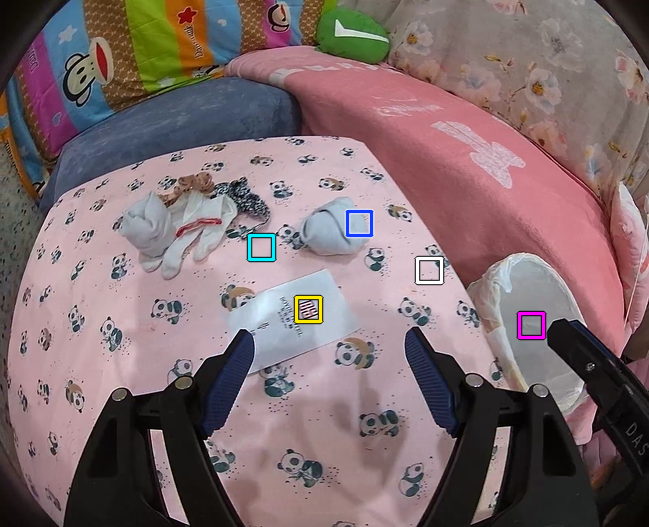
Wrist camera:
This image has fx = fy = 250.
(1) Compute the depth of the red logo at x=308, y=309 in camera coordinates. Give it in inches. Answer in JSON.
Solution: {"result_in": 8.7}
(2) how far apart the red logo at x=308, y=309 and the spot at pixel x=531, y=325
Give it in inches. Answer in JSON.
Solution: {"result_in": 16.9}
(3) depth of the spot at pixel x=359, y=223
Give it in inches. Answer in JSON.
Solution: {"result_in": 9.7}
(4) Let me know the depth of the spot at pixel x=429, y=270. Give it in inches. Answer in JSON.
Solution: {"result_in": 10.7}
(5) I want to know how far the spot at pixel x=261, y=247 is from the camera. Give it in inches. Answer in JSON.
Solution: {"result_in": 10.0}
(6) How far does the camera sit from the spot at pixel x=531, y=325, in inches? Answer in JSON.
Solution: {"result_in": 13.8}
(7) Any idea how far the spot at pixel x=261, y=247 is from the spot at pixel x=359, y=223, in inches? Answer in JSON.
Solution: {"result_in": 4.1}
